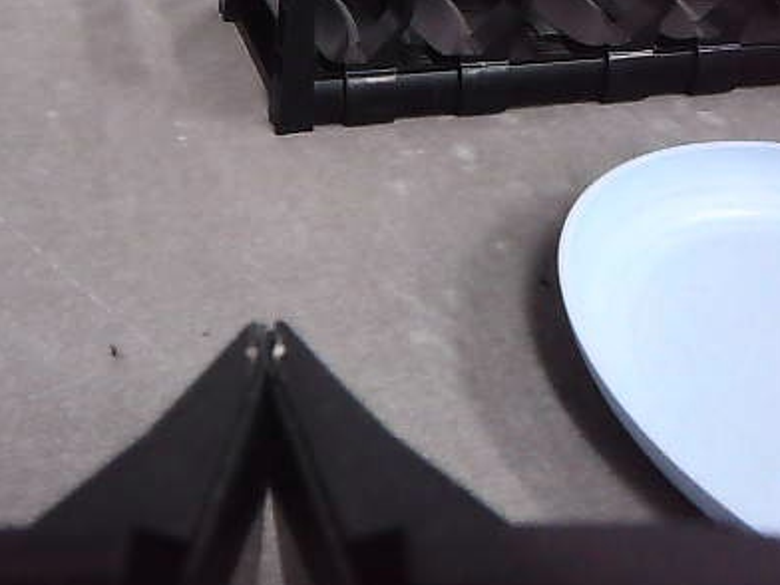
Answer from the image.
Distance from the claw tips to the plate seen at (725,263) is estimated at 10 in.
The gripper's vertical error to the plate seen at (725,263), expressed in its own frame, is 3 in down.
